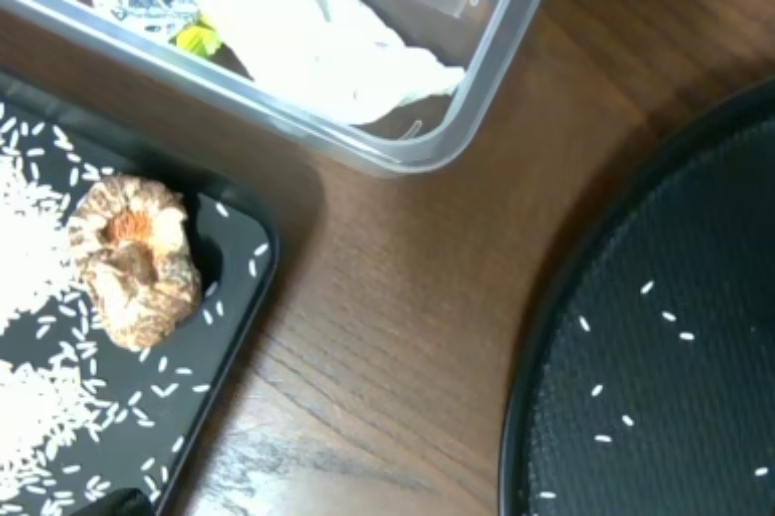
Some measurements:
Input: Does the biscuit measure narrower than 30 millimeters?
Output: no
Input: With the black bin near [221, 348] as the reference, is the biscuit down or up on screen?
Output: up
